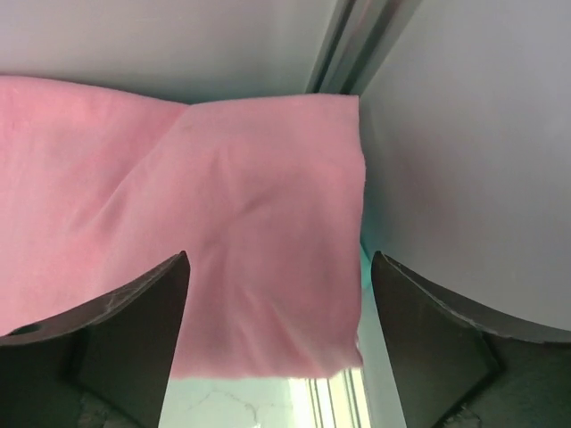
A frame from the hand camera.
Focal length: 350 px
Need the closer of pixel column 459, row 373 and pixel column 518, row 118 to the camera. pixel column 459, row 373
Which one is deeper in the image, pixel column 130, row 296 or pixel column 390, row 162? pixel column 390, row 162
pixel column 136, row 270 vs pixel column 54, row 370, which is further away pixel column 136, row 270
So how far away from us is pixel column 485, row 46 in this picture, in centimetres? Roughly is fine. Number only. 13
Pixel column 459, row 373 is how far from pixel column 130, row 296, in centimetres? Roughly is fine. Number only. 9
